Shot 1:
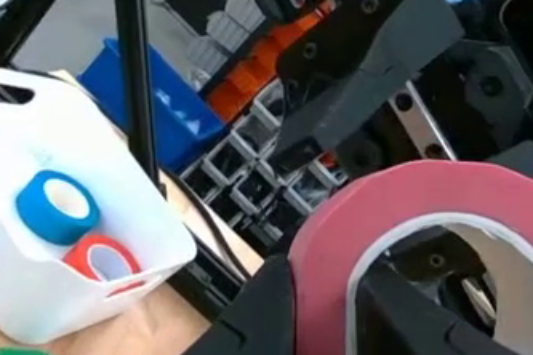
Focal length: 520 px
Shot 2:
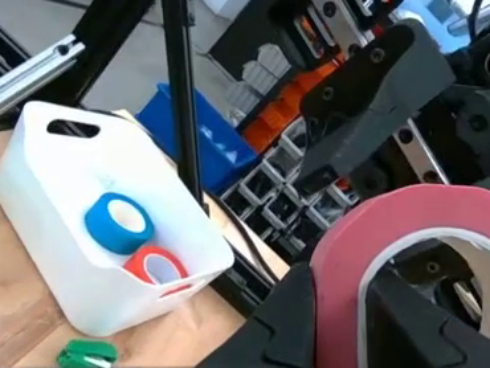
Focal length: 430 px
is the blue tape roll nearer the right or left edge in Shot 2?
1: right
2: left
2
